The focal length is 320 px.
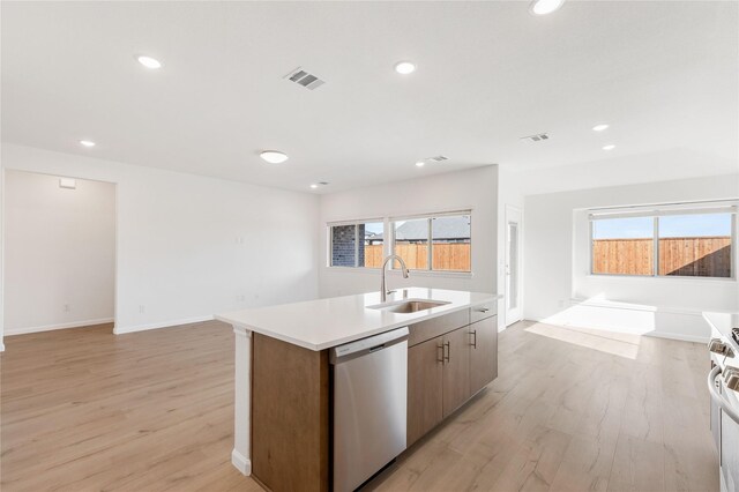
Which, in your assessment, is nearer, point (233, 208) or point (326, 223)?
point (233, 208)

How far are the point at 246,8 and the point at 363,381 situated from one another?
6.79ft

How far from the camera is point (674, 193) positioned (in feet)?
15.6

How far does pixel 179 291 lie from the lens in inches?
217

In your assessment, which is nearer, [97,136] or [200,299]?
[97,136]

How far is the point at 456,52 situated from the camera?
2125mm

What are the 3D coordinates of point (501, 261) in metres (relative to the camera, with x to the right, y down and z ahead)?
(2.03, 0.24, 4.98)

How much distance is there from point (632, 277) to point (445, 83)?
499 centimetres

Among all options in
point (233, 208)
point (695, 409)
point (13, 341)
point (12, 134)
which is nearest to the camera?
point (695, 409)

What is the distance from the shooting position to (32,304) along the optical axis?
4988 millimetres

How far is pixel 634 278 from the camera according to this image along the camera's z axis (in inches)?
209

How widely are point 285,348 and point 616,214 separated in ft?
19.8

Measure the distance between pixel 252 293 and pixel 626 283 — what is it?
6.71m

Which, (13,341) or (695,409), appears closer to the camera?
(695,409)

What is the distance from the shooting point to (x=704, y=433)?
2.28m

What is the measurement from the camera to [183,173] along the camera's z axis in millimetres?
5562

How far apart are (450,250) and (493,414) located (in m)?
3.38

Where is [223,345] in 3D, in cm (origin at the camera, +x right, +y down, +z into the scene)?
(-193, 132, 428)

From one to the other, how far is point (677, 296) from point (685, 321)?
0.44 meters

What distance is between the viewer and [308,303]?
8.11 feet

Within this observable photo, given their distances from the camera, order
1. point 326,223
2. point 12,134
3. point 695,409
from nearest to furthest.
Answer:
point 695,409, point 12,134, point 326,223

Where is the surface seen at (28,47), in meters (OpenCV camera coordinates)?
(-2.23, -1.29, 2.12)

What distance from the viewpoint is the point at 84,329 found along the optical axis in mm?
5191
